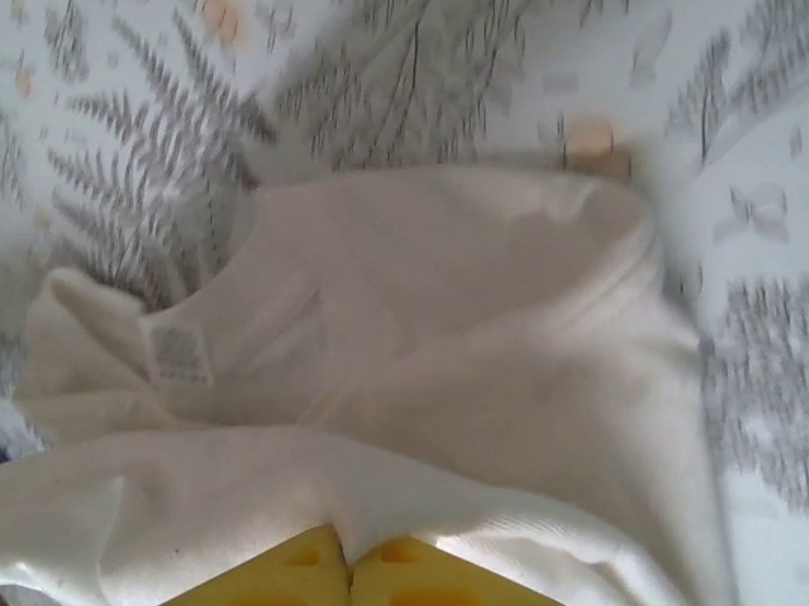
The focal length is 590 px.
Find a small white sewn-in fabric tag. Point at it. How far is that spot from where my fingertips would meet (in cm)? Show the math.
Where the fingertips would meet: at (348, 555), depth ≈ 9.3 cm
Small white sewn-in fabric tag: at (178, 361), depth ≈ 21.9 cm
Ahead = object depth - fingertip depth = 21.9 - 9.3 = 12.6 cm
Right of the fingertips ≈ -6.2 cm
Down from the fingertips ≈ -2.4 cm
Distance = sqrt(ahead^2 + right^2 + down^2) = sqrt(12.6^2 + (-6.2)^2 + (-2.4)^2) = 14.2 cm
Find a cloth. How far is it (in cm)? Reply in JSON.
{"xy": [468, 321], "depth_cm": 14.9}
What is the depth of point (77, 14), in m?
0.19
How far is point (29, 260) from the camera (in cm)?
28.1
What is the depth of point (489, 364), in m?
0.15
